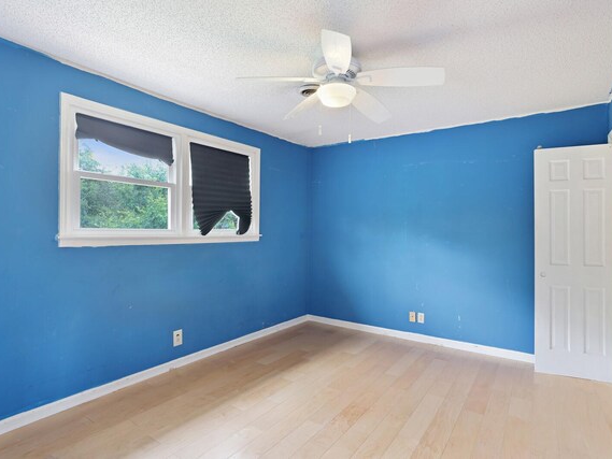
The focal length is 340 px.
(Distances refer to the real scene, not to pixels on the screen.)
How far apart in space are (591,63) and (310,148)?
122 inches

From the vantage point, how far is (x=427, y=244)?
12.4 ft

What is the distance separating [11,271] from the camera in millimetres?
2152

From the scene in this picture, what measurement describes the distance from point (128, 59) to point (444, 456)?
122 inches

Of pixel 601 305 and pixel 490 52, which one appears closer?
pixel 490 52

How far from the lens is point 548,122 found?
314 cm

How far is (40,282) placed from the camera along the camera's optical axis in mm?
2271

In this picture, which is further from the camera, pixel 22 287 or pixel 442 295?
pixel 442 295

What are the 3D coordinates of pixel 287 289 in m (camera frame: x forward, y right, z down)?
(4.37, -0.23, 0.77)

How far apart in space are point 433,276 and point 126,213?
306 cm

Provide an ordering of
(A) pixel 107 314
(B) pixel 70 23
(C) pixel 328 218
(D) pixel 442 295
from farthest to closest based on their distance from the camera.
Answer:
(C) pixel 328 218 → (D) pixel 442 295 → (A) pixel 107 314 → (B) pixel 70 23

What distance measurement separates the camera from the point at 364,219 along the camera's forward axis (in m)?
4.26

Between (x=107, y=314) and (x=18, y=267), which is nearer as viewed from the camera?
(x=18, y=267)

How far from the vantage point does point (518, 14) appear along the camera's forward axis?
5.64 feet

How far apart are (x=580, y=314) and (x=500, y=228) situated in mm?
971

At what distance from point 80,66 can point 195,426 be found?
255 centimetres

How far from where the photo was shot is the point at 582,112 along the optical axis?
2994 mm

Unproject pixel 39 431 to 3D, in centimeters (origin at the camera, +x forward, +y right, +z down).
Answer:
(214, -163, 124)

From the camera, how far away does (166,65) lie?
7.75 ft

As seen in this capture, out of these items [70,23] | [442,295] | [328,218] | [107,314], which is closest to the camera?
[70,23]

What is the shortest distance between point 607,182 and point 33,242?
4.26 meters

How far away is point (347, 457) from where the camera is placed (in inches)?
74.7

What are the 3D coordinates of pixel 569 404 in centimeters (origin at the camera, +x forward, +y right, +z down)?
(242, 189, 126)
